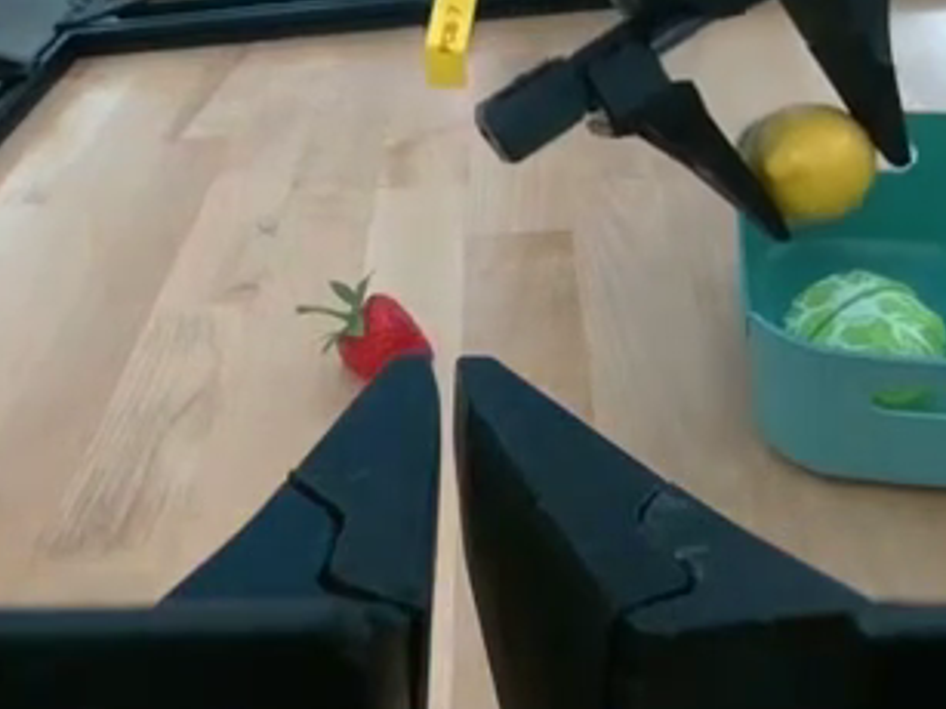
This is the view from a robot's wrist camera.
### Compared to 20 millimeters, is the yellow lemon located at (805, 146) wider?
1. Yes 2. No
1

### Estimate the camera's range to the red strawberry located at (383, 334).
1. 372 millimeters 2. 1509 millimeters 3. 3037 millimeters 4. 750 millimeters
1

